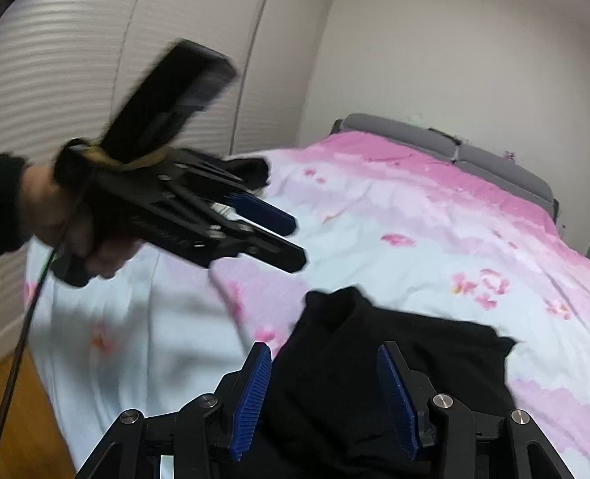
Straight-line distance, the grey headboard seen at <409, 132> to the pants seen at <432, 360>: 79 inches.
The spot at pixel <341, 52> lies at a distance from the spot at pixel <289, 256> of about 104 inches.
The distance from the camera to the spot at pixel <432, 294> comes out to 15 inches.
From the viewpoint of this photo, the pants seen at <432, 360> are 10 inches away.
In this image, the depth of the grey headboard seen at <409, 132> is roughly 73 inches.
